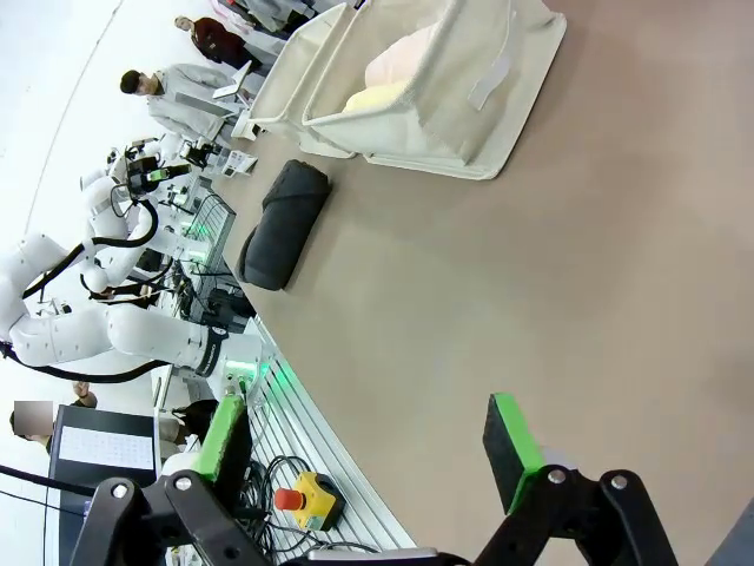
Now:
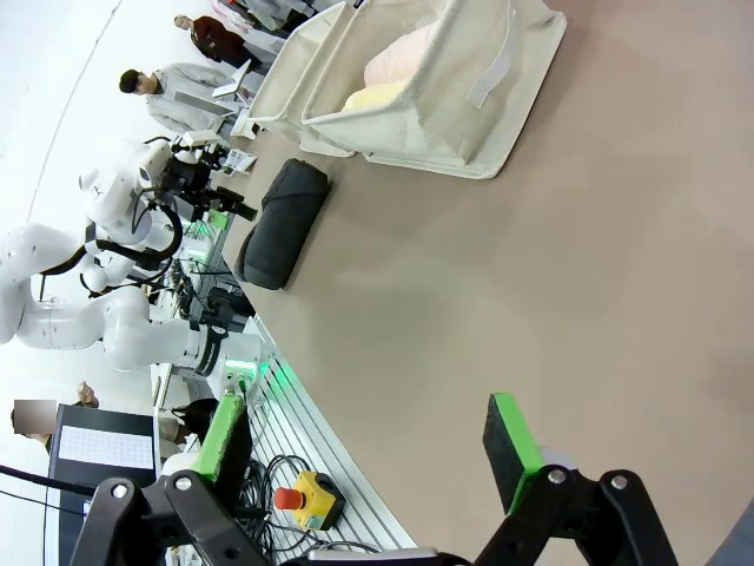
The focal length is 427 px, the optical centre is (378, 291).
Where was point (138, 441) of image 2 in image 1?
[138, 442]
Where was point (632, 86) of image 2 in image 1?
[631, 87]
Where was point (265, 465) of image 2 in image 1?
[265, 465]
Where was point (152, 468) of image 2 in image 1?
[152, 468]
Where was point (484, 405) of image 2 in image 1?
[485, 405]
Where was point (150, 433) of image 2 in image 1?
[150, 433]
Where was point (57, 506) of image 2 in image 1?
[57, 506]
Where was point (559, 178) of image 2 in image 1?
[559, 179]
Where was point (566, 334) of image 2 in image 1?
[566, 334]
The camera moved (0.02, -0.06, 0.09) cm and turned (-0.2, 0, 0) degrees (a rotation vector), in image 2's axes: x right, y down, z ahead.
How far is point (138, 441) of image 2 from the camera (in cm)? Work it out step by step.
Same point in image 1: (138, 442)
Lens distortion: too large to triangulate
Estimated depth ≈ 115.0 cm
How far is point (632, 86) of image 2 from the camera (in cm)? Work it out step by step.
Same point in image 1: (631, 87)
Lens distortion: too large to triangulate
Estimated depth ≈ 28.3 cm
